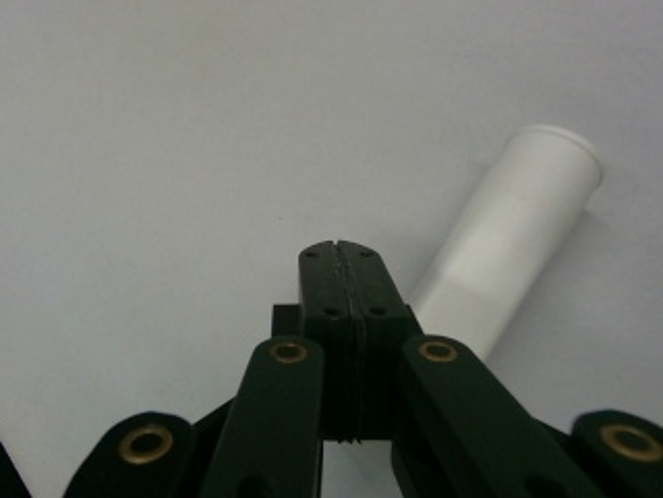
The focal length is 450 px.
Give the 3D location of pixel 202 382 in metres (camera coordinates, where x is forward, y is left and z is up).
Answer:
(0.124, 0.036, -0.038)

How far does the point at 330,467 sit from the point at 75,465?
3.03 inches

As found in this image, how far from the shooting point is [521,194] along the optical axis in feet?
0.36

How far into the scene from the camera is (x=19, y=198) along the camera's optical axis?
161 millimetres

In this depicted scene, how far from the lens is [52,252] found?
5.87 inches

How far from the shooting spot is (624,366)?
0.363 feet

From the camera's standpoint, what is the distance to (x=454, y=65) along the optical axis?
0.15 meters

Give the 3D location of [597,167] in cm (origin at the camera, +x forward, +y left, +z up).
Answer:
(11.3, -6.4, 2.0)

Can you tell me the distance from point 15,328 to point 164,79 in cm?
10.5

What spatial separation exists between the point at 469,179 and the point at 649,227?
0.05 meters

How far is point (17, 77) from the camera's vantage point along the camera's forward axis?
0.19 metres

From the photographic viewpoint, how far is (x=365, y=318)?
75mm

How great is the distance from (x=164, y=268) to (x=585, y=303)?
11.9 centimetres

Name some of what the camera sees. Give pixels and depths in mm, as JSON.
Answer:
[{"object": "white cylinder", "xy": [506, 237], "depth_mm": 107}]

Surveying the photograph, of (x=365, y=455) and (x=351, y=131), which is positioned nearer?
(x=365, y=455)

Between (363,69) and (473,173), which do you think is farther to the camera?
(363,69)

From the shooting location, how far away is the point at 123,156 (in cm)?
16.0

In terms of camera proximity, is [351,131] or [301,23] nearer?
[351,131]
